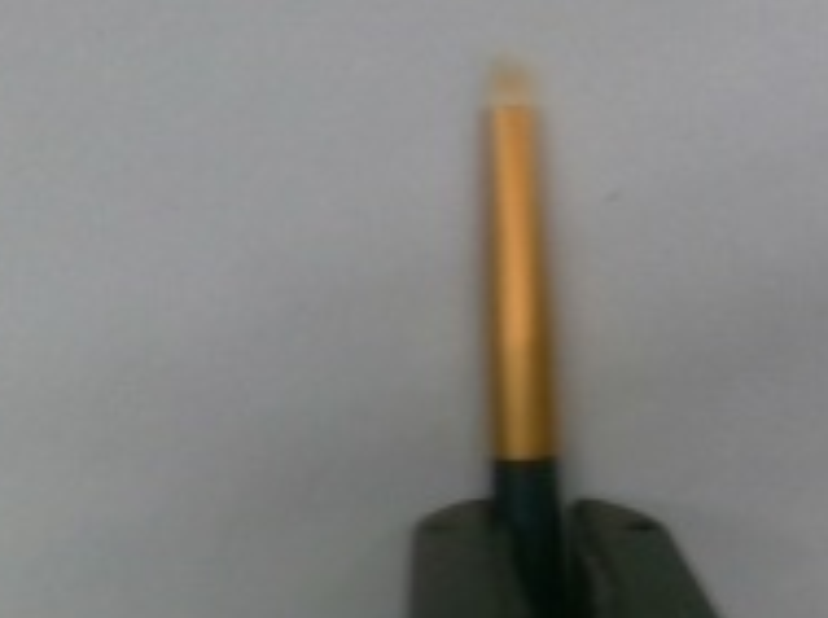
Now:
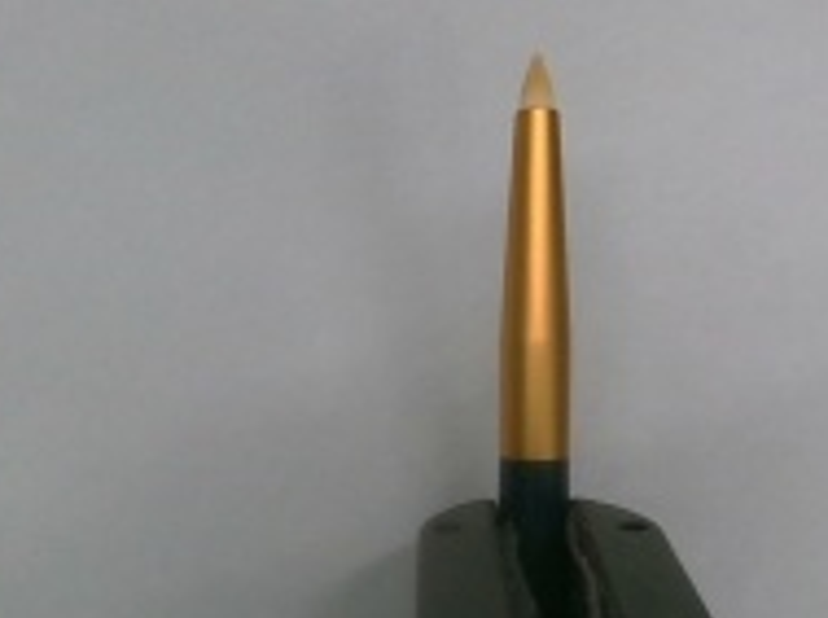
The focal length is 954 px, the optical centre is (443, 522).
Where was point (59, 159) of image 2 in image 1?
[72, 98]
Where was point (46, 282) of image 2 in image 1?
[58, 237]
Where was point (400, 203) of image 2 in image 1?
[451, 151]
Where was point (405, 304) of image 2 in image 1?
[449, 271]
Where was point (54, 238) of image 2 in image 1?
[67, 188]
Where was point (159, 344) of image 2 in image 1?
[176, 308]
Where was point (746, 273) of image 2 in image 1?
out of view
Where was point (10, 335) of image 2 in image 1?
[23, 293]
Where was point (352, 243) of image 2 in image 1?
[392, 198]
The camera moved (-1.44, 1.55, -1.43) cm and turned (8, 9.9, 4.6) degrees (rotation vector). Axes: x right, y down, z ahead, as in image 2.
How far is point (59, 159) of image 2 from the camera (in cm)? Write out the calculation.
Same point in image 1: (72, 98)
Lens distortion: small
Without the rotation = (72, 98) rotated by (-8, -9.9, -4.6) degrees = (-138, 258)
Disparity in x = -138 - 59 = -197 px
Pixels from centre = -138 - 443 = -581 px
Depth = (focal length * move right - pixels from centre * move ahead) / disparity = (954 * (-1.44) - (-581) * (-1.43)) / (-197) = (-1373.76 - 830.83) / (-197) = -2204.59 / (-197) = 11.2 cm
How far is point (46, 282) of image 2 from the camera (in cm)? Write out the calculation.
Same point in image 1: (58, 237)
Lens distortion: small
Without the rotation = (58, 237) rotated by (-8, -9.9, -4.6) degrees = (-153, 398)
Disparity in x = -153 - 46 = -199 px
Pixels from centre = -153 - 443 = -596 px
Depth = (focal length * move right - pixels from centre * move ahead) / disparity = (954 * (-1.44) - (-596) * (-1.43)) / (-199) = (-1373.76 - 852.28) / (-199) = -2226.04 / (-199) = 11.2 cm
